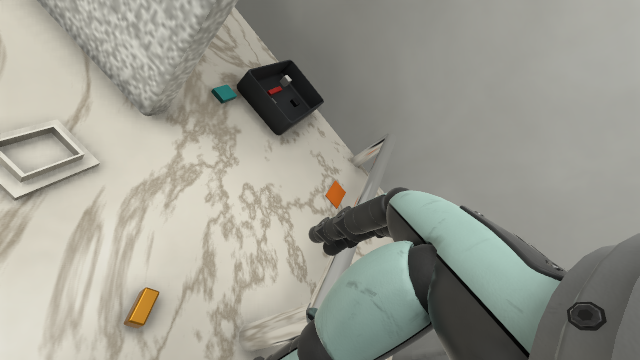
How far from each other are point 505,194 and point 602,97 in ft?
1.026

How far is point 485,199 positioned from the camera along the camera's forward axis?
33.84 inches

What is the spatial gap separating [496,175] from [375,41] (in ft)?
1.683

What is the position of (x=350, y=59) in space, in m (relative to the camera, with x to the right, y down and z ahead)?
(0.087, -0.345, 0.809)

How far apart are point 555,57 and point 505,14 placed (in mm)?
153

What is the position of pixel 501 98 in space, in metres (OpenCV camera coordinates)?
(0.466, -0.209, 0.726)

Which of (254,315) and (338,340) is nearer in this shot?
(338,340)

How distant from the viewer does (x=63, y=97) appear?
0.298m

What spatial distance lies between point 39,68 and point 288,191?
33.1 cm

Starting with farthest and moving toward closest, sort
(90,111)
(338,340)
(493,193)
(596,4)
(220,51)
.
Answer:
(493,193), (596,4), (220,51), (90,111), (338,340)

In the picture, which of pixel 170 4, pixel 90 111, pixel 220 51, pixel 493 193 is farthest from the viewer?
pixel 493 193

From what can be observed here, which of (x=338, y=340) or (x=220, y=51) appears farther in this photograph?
(x=220, y=51)

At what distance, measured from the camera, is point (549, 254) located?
2.851ft

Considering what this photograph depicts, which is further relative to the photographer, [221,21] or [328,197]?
[328,197]

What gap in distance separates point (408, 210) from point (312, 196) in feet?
1.401

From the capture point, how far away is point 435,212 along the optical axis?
0.086 metres

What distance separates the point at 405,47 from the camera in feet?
2.454

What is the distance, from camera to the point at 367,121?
0.875 m

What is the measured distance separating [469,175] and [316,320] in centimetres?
88.3

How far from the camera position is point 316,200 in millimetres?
522

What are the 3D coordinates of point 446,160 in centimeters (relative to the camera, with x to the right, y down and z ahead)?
(37.9, -5.8, 84.6)

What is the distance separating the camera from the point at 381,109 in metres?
0.844

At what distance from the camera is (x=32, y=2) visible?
1.063 feet
